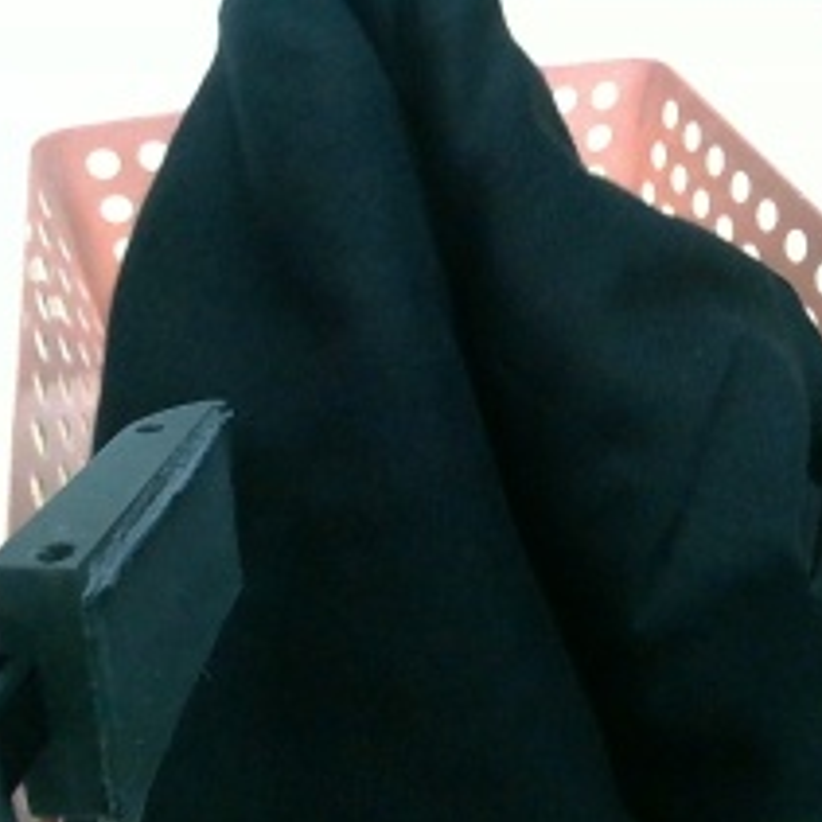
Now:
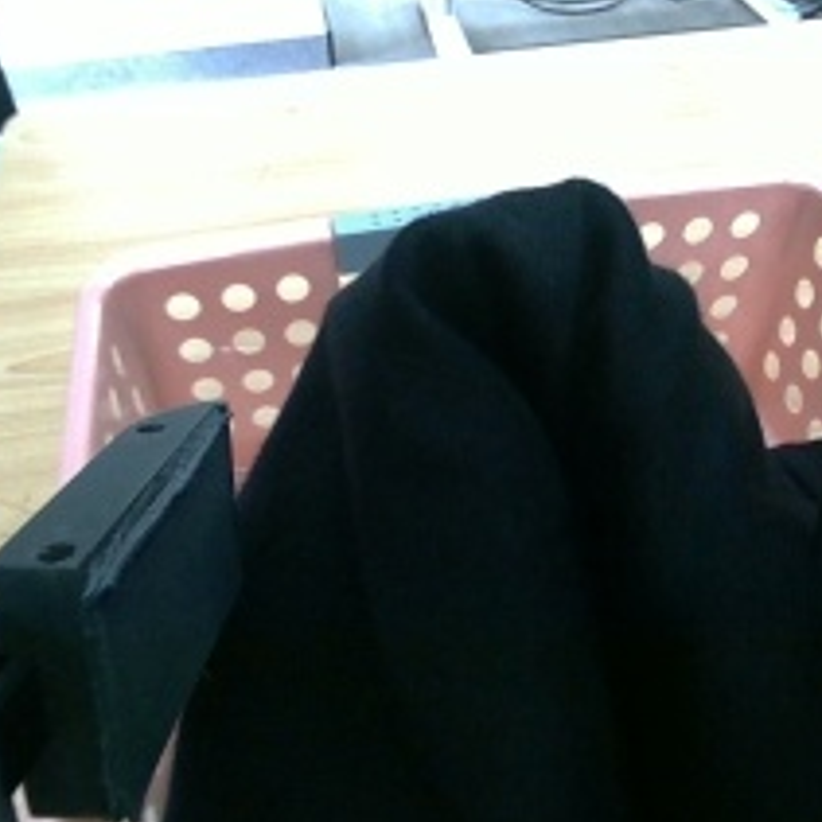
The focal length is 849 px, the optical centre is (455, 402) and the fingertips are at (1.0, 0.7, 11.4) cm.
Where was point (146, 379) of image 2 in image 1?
[71, 234]
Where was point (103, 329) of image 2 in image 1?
[30, 182]
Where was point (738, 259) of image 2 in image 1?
[601, 127]
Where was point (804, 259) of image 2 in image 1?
[658, 127]
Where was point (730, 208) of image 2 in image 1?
[588, 81]
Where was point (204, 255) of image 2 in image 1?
[121, 116]
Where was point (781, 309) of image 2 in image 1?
[643, 173]
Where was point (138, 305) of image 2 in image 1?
[61, 159]
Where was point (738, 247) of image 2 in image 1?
[600, 117]
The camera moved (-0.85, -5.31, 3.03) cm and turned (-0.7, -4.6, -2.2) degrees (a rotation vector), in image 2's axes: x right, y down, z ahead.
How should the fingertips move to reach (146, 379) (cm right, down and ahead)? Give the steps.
Match in image 1: (71, 234)
Lens distortion: small
Without the rotation = (71, 234) rotated by (0.7, 4.6, 2.2) degrees = (156, 216)
Disparity in y = 216 - 379 = -163 px
Pixels from centre = 216 - 402 = -186 px
Depth = (focal length × move down - pixels from centre × move ahead) / disparity = (849 × (-5.31) - (-186) × 3.03) / (-163) = (-4508.19 - (-563.58)) / (-163) = -3944.61 / (-163) = 24.2 cm
Right of the camera = (x - centre x) × depth / focal length = (146 - 455) × 24.2 / 849 = -8.8 cm
Down from the camera = (y - centre y) × depth / focal length = (379 - 402) × 24.2 / 849 = -0.7 cm
Offset = (right, down, depth) - fingertips = (-8.8, -0.7, 24.2) - (1.0, 0.7, 11.4) = (-9.8, -1.4, 12.8) cm
Between the fingers? no
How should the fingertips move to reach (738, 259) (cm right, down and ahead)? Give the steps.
Match in image 1: (601, 127)
Lens distortion: small
Without the rotation = (601, 127) rotated by (0.7, 4.6, 2.2) degrees = (684, 118)
Disparity in y = 118 - 259 = -141 px
Pixels from centre = 118 - 402 = -284 px
Depth = (focal length × move down - pixels from centre × move ahead) / disparity = (849 × (-5.31) - (-284) × 3.03) / (-141) = (-4508.19 - (-860.52)) / (-141) = -3647.67 / (-141) = 25.9 cm
Right of the camera = (x - centre x) × depth / focal length = (738 - 455) × 25.9 / 849 = 8.6 cm
Down from the camera = (y - centre y) × depth / focal length = (259 - 402) × 25.9 / 849 = -4.4 cm
Offset = (right, down, depth) - fingertips = (8.6, -4.4, 25.9) - (1.0, 0.7, 11.4) = (7.6, -5.1, 14.5) cm
Between the fingers? no
